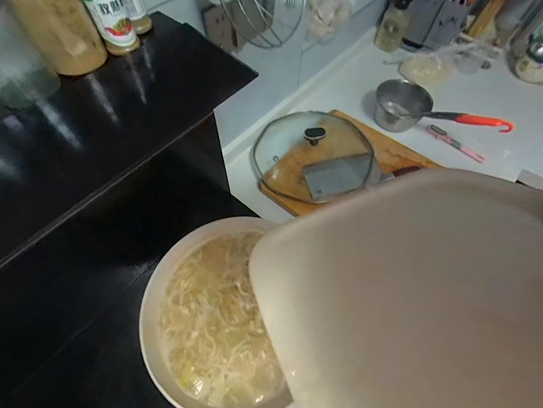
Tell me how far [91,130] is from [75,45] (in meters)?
0.118

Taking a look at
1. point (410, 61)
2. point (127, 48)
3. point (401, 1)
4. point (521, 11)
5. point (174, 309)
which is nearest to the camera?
point (127, 48)

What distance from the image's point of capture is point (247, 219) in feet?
1.725

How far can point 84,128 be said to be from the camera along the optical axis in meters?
0.383

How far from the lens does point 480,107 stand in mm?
969

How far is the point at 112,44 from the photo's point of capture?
1.083 ft

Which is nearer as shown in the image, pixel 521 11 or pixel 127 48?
pixel 127 48

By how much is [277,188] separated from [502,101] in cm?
85.6

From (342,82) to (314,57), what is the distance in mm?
194

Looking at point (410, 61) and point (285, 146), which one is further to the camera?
point (410, 61)

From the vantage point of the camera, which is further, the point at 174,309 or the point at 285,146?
the point at 285,146

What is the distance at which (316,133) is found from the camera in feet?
2.199

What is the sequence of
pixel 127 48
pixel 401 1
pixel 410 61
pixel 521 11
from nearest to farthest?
pixel 127 48
pixel 401 1
pixel 410 61
pixel 521 11

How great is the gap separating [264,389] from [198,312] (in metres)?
0.155

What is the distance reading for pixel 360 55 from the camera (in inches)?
34.31

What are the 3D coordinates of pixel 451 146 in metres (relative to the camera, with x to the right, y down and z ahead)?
(0.510, -0.161, 0.784)

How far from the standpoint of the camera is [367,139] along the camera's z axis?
75.5cm

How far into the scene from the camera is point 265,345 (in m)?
0.439

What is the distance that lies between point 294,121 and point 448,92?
22.28 inches

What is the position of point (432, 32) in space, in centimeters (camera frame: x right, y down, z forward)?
(50.6, -54.0, 87.1)

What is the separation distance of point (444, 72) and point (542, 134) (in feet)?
1.546

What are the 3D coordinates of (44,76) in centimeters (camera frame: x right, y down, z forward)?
(-25.3, -14.2, 30.8)

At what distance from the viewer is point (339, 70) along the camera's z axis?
0.870 meters
